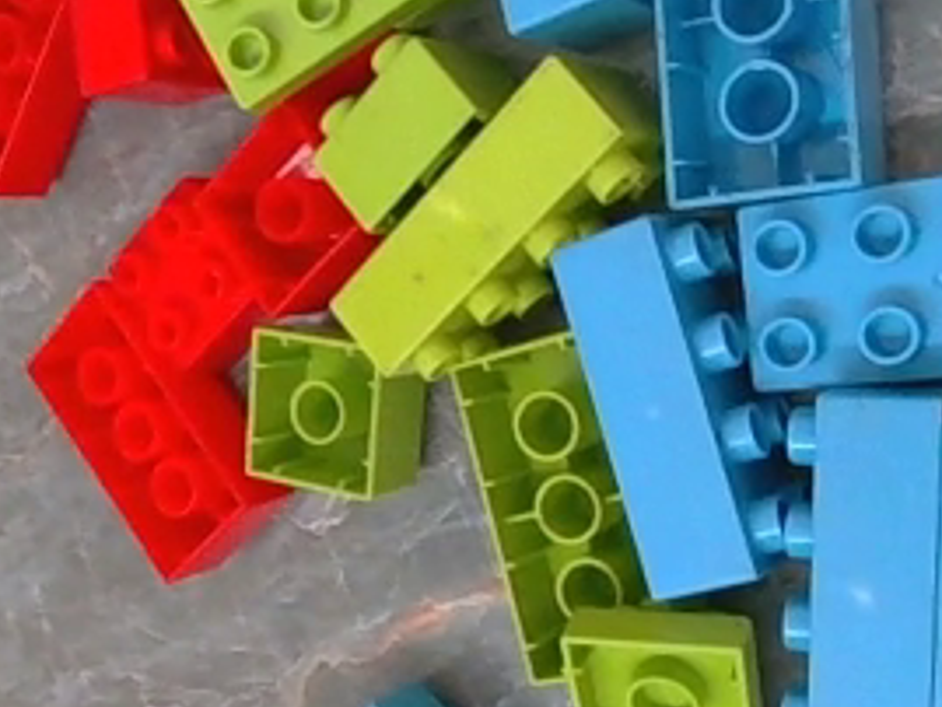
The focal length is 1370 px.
Query: If this picture were projected onto a screen, which side would the red lego near (1, 117) be on for the audience in front: left or right?
Result: left
Query: Someone meant to say 'the left one' of the red lego near (1, 117) and the light-blue brick near (646, 285), as the camera sees them, but said 'the right one' by mistake. Which did they intend, the light-blue brick near (646, 285) or the red lego near (1, 117)?
Result: the red lego
Query: To keep a napkin apart from the lime brick near (670, 705), which side of the photo, right or left, should it be placed on?
Result: left
Query: Would swinging the camera left bring the lime brick near (670, 705) closer to the middle of the image?
Result: no
